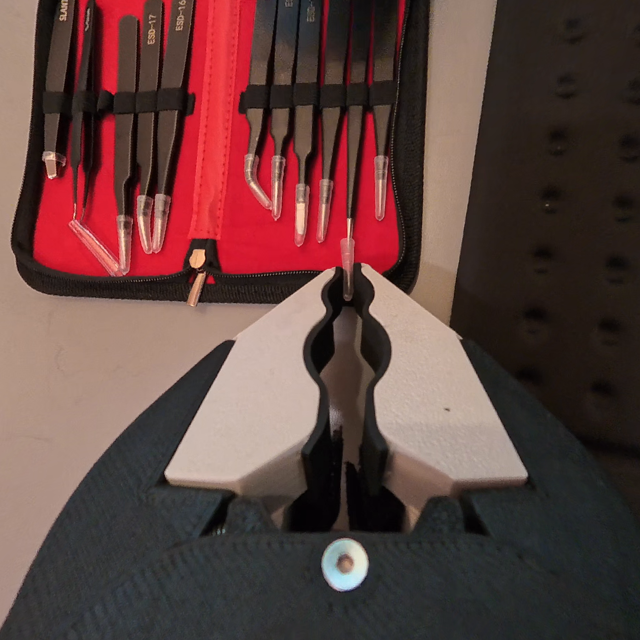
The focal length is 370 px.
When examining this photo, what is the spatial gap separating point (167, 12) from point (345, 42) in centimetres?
9.2

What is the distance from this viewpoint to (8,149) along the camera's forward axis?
0.200 m

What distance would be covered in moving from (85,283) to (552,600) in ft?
0.643

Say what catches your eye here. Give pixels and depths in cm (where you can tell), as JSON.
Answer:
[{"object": "clear plastic tip cap", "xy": [347, 255]}, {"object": "thin tweezer", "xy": [356, 133], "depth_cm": 15.3}, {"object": "loose clear sleeve", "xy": [93, 243]}, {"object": "open zip case", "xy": [30, 152], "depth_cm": 18.6}]

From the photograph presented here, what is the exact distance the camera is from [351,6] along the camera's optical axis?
159mm

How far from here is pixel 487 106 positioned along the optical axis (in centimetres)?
14.3

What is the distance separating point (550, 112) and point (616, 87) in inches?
0.92

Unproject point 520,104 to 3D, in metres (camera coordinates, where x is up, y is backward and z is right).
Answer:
(0.082, -0.131, 0.077)

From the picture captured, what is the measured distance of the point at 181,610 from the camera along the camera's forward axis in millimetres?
48

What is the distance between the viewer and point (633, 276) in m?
0.118

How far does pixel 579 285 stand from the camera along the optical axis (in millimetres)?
122

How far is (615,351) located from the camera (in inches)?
4.65

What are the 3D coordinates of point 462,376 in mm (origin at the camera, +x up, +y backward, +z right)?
(-12, -82, 33)

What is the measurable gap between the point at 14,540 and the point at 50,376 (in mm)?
75

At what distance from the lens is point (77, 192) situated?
0.598 ft
